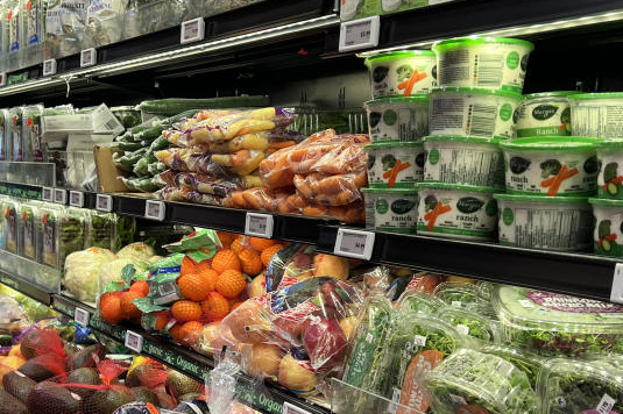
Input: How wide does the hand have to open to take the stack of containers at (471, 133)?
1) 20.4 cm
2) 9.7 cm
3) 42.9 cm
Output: 2)
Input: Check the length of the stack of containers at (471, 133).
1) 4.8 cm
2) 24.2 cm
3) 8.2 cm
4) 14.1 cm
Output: 2)
